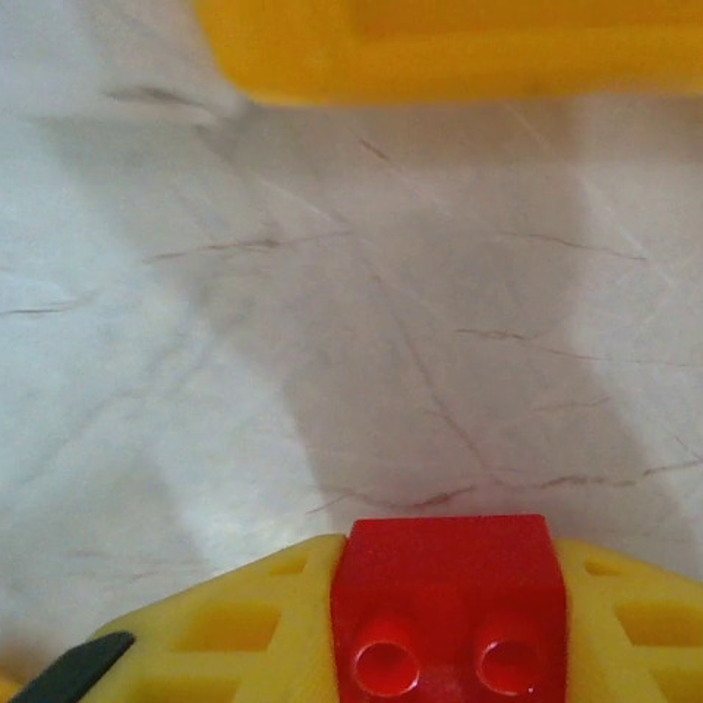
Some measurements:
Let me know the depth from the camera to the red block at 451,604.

Estimated at 2.9in.

